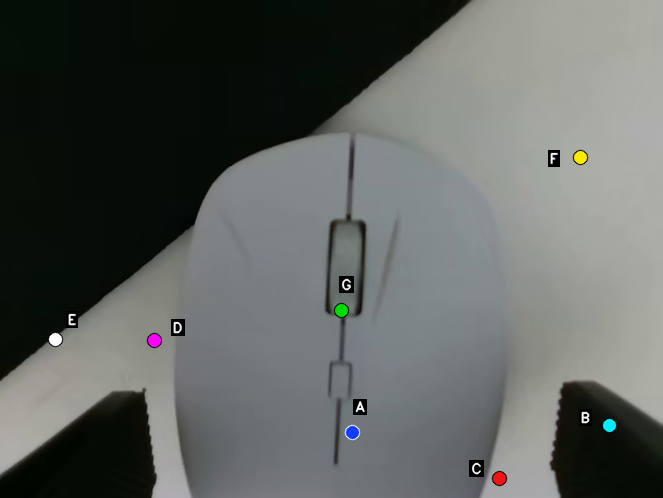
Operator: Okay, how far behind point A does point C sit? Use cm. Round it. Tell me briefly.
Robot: 4 cm.
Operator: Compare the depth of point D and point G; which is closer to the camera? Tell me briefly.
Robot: point G
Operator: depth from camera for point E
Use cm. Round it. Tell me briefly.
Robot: 14 cm or so.
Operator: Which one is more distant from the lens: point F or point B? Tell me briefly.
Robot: Farther: point F
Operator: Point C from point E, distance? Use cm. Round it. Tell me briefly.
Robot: Approximately 11 cm.
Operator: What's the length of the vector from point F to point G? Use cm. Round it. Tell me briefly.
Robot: My estimate is 6 cm.
